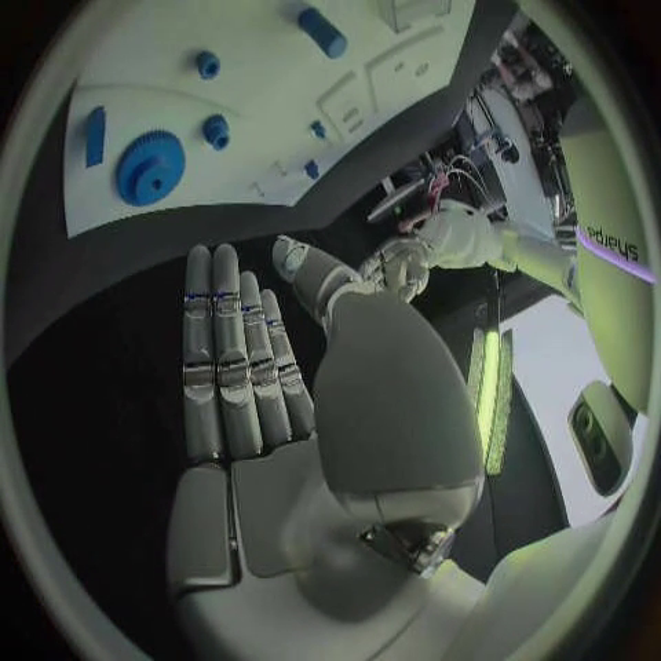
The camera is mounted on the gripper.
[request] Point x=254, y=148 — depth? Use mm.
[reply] Roughly 164 mm.
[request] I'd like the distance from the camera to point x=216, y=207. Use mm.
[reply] 214 mm, roughly.
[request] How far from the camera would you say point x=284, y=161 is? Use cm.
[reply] I'd say 22.1 cm.
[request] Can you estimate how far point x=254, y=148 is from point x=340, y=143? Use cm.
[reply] Somewhere around 16.5 cm.
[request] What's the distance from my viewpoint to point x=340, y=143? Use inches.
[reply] Looks like 10.0 in.
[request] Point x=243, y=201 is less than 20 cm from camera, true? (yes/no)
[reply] no
